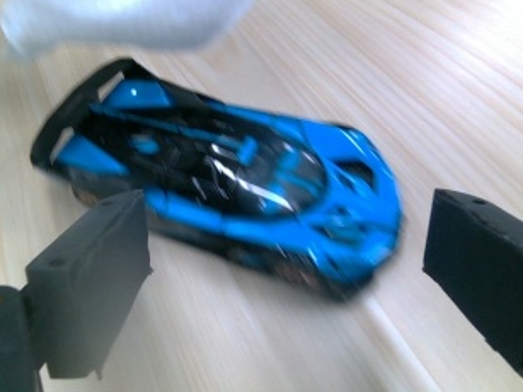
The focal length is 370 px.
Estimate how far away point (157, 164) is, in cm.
14.2
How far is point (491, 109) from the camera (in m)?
0.19
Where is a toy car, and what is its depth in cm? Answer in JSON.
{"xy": [270, 184], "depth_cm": 14.0}
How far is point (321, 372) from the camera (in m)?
0.13
